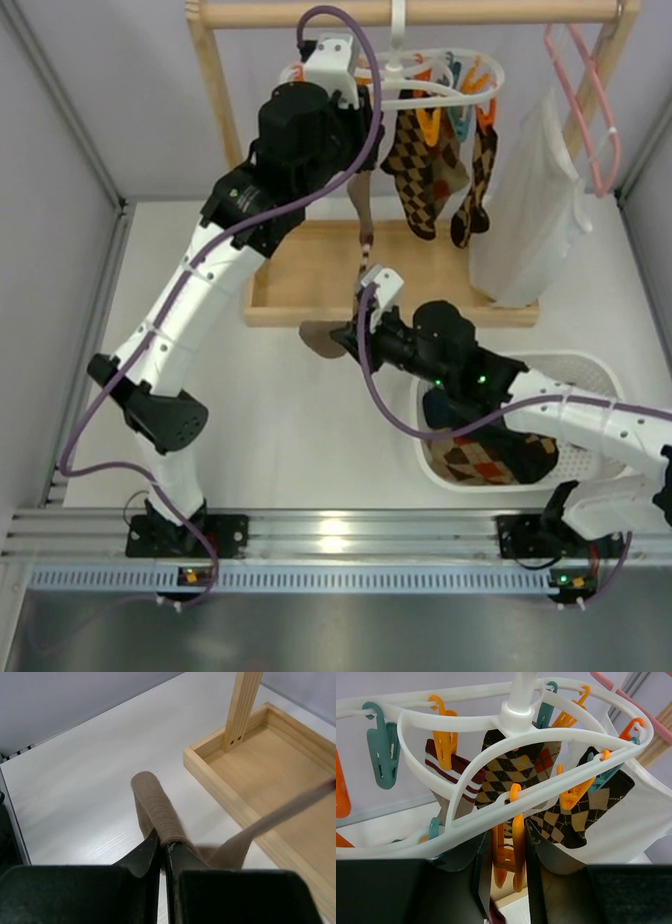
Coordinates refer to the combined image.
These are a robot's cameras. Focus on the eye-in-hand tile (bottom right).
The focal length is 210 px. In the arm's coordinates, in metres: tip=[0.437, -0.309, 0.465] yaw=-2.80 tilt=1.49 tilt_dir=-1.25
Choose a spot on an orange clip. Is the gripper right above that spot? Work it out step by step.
Orange clip: pixel (517, 829)
Going straight down, the gripper lands at: (507, 824)
Gap right in the image ≈ 0.000 m
Gap up in the image ≈ -0.020 m
Image right, in the arm's axes = (cos(yaw), sin(yaw)) = (cos(-2.80), sin(-2.80)) = (-0.942, -0.335)
Image up, in the arm's axes = (-sin(yaw), cos(yaw)) = (0.335, -0.942)
Move = gap right · image right + gap up · image up = 0.000 · (-0.942, -0.335) + (-0.020) · (0.335, -0.942) = (-0.007, 0.019) m
New position = tip + move = (0.437, -0.309) + (-0.007, 0.019) = (0.430, -0.290) m
Distance to move = √((-0.007)² + 0.019²) = 0.02025 m
Lined up (within 0.02 m)? 0.02025 ≥ 0.02, so no
